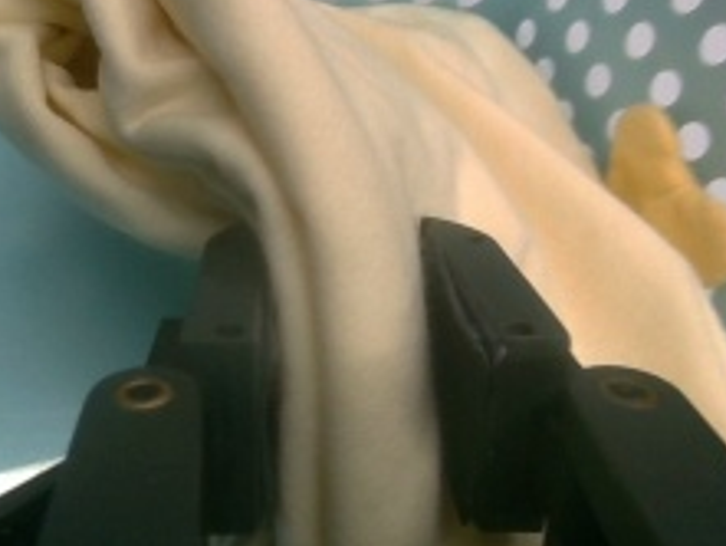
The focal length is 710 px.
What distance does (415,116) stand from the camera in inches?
5.45

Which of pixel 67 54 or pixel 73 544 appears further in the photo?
pixel 67 54

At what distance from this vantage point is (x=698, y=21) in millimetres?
167

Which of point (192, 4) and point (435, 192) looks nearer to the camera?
point (192, 4)

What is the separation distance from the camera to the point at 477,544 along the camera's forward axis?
0.086 meters

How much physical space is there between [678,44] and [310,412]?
135 millimetres

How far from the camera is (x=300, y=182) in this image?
0.282ft

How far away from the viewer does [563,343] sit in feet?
0.255

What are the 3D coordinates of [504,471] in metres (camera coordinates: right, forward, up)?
(0.015, 0.079, -0.021)

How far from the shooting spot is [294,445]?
0.284ft

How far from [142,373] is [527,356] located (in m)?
0.040

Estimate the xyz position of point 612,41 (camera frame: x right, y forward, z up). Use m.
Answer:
(0.063, 0.188, 0.059)

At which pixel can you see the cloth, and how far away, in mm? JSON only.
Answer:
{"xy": [353, 386], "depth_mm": 84}

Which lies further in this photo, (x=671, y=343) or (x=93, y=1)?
(x=671, y=343)

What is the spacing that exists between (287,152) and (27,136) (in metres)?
0.043

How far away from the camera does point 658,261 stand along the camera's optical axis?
146mm

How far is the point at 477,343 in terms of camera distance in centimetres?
7.8
